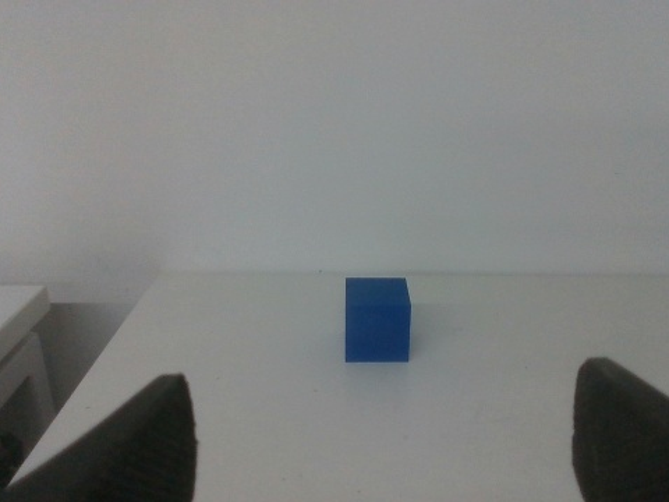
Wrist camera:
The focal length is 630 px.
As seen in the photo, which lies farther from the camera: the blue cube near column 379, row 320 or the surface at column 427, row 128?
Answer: The surface at column 427, row 128, by depth.
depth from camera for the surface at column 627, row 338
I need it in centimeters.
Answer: Approximately 51.8 cm.
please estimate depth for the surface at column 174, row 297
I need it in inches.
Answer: 24.5 in, roughly.
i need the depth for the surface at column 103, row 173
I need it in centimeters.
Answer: Maybe 63.3 cm.
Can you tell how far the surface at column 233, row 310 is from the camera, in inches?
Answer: It's 23.3 in away.
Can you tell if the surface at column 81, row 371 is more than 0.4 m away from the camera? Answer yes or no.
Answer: Yes
